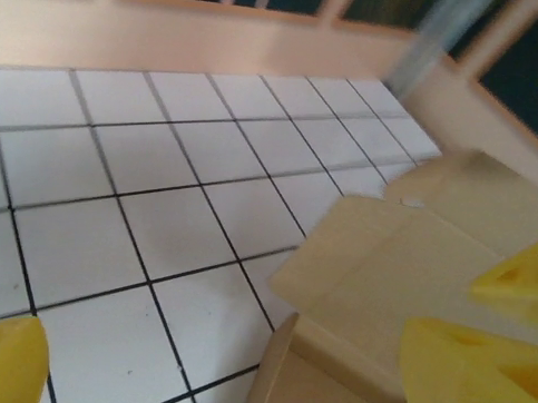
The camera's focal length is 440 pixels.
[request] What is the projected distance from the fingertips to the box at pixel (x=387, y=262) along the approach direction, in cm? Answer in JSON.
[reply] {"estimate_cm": 16.5}
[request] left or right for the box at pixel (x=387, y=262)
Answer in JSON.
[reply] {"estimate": "right"}
